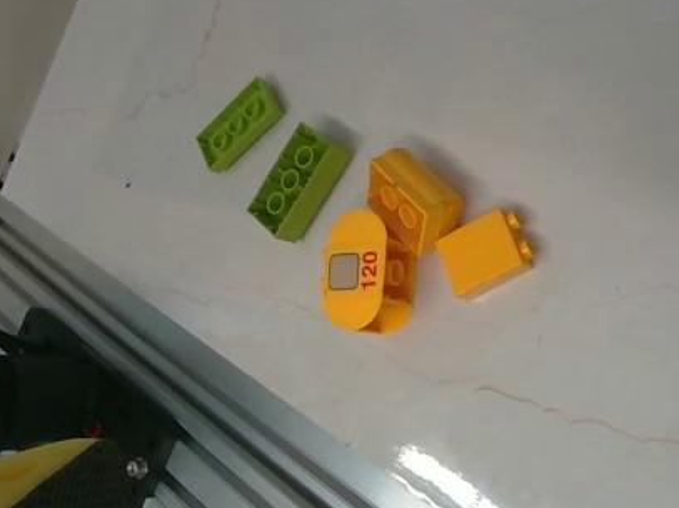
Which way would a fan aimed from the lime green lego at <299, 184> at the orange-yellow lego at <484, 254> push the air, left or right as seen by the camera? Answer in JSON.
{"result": "right"}
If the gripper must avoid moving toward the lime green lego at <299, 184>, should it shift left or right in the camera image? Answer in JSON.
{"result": "right"}
